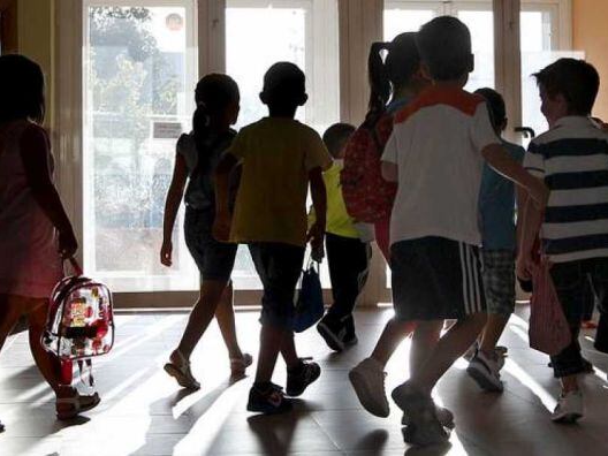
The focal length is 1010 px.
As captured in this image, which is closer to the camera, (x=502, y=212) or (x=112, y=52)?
(x=502, y=212)

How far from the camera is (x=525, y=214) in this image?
3.13 m

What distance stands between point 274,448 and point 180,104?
4.67 m

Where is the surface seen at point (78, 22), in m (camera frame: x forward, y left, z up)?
(7.05, 1.57, 1.43)

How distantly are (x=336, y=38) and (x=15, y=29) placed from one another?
7.34 ft

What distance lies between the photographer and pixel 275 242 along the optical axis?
3.35 meters

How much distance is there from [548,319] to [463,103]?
729 mm

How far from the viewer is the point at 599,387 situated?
149 inches

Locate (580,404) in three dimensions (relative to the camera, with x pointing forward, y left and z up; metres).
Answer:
(3.12, -0.85, -0.54)

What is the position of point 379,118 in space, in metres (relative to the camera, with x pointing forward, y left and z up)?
(3.23, -0.24, 0.35)

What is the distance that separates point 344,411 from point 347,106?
4.18 m

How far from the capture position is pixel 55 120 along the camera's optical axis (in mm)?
6985

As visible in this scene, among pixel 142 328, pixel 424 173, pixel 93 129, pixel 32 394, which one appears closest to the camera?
pixel 424 173

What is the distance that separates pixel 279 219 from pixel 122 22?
419cm

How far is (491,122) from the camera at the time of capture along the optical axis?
291cm

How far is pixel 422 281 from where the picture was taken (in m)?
2.85

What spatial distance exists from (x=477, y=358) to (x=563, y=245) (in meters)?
0.75

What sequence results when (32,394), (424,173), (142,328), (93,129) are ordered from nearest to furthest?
1. (424,173)
2. (32,394)
3. (142,328)
4. (93,129)

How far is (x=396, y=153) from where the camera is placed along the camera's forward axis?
9.81ft

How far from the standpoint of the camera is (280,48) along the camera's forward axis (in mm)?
7323

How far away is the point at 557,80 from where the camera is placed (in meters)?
3.27

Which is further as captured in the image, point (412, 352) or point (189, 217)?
point (189, 217)
